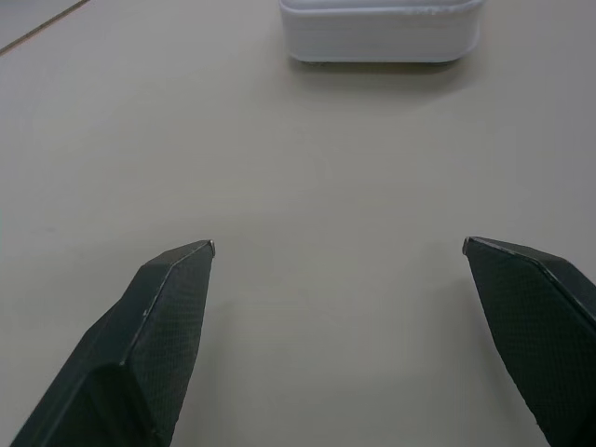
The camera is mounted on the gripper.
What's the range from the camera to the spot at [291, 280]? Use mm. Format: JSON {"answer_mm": 114}
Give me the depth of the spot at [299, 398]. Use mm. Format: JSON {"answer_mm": 95}
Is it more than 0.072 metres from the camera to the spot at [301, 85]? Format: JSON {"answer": true}
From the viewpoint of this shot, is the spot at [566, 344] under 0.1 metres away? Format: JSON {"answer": true}
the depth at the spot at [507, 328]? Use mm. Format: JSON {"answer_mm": 80}
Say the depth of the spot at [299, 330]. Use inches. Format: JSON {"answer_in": 4.1}
